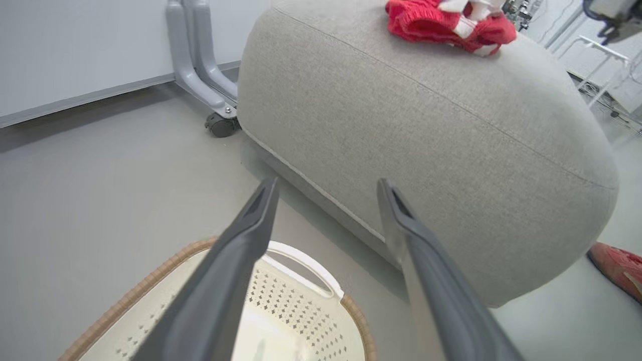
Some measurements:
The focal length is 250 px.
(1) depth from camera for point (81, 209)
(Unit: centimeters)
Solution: Somewhere near 39.5 centimeters.
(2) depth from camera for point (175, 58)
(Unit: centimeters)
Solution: Somewhere near 57.2 centimeters.
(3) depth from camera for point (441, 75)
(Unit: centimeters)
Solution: Somewhere near 28.1 centimeters.
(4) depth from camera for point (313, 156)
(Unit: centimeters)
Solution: Somewhere near 37.9 centimeters.
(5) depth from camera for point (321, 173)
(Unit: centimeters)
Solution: Somewhere near 38.8 centimeters.
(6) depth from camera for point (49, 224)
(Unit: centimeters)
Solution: Somewhere near 36.6 centimeters.
